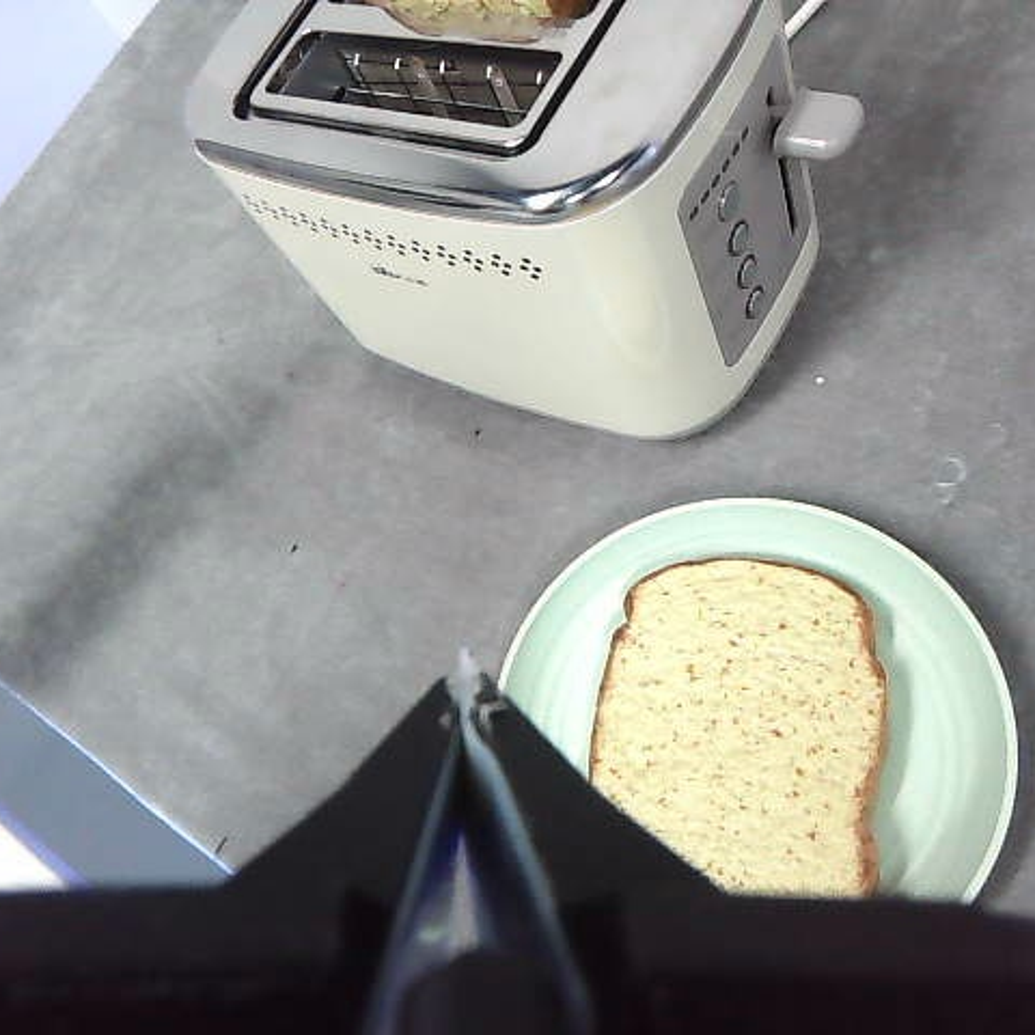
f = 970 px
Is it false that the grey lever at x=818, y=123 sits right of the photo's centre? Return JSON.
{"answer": "no"}
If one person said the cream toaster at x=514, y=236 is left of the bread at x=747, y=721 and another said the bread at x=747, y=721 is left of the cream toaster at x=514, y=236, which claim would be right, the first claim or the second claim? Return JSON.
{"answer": "the first claim"}
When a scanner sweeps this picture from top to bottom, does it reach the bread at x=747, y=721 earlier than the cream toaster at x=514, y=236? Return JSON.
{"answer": "no"}
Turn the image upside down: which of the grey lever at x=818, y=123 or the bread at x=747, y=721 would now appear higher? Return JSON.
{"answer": "the bread"}
